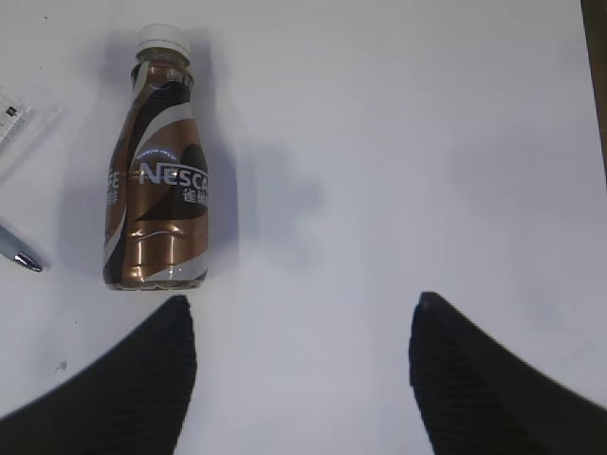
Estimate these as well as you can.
Measuring x from the photo's centre, increasing to the right, is the white cap located at (156, 35)'s horizontal error positive or negative?
Negative.
After applying np.flipud to the image, which would appear lower, the coffee bottle located at (156, 217) or the white cap located at (156, 35)?
The white cap.
